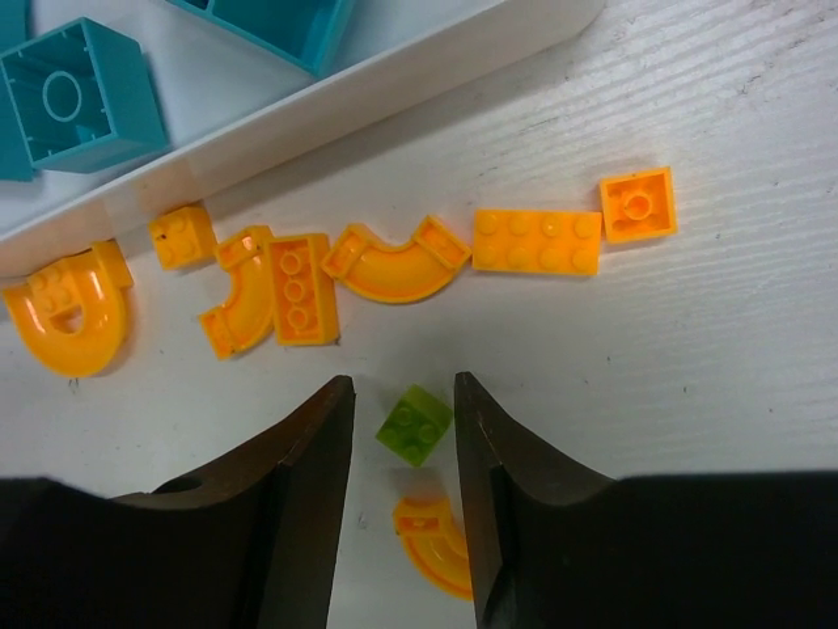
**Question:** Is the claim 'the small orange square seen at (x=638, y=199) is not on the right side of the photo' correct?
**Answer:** No

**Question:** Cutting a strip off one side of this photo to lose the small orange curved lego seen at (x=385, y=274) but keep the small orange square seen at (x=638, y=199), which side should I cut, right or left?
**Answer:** Left

